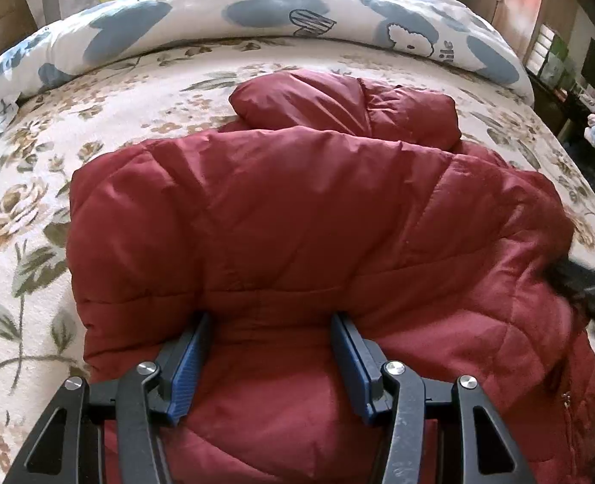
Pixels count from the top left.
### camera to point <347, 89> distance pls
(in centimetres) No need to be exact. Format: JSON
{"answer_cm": 23}

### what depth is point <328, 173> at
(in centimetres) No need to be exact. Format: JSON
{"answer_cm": 10}

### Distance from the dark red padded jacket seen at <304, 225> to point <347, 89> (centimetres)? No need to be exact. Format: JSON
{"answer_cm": 20}

